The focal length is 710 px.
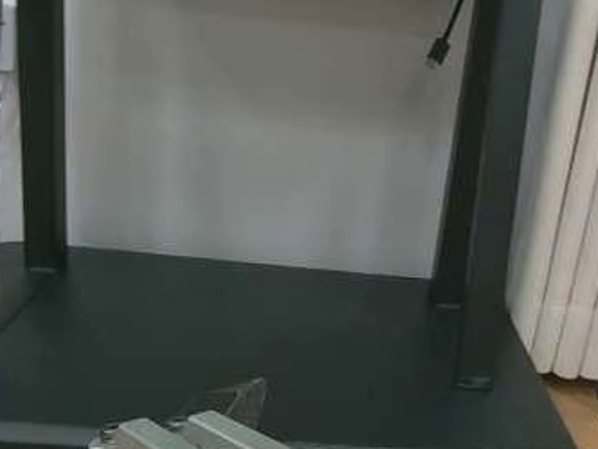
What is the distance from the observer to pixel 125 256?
3.310ft

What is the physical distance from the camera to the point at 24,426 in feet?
2.113

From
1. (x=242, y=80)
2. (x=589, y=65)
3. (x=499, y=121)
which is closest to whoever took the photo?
(x=499, y=121)

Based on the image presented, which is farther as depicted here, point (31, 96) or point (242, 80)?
point (242, 80)

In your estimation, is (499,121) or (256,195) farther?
(256,195)

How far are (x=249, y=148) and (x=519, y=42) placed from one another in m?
0.444

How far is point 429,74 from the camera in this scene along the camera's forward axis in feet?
3.135

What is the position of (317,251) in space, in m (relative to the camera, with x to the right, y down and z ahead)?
(0.030, 0.040, 1.051)

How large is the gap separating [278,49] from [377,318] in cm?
38.5

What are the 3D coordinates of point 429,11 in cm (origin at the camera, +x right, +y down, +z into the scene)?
(17.5, -28.5, 93.2)

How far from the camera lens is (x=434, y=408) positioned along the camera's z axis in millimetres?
700

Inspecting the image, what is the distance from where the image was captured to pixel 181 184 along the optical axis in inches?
40.90

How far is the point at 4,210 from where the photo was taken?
3.510 feet

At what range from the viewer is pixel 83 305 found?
2.831ft

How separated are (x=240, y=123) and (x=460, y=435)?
53.9cm

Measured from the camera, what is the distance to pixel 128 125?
1019 millimetres

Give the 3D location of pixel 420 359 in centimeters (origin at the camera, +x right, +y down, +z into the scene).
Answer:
(13.9, 15.4, 79.0)

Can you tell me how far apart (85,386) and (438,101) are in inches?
22.72

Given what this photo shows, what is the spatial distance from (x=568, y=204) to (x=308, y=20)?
41.9 centimetres

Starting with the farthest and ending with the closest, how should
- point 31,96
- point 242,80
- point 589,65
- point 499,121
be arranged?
point 242,80 > point 31,96 > point 589,65 > point 499,121

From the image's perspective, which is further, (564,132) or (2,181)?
(2,181)

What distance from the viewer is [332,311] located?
0.898m

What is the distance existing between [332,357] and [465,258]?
0.240m
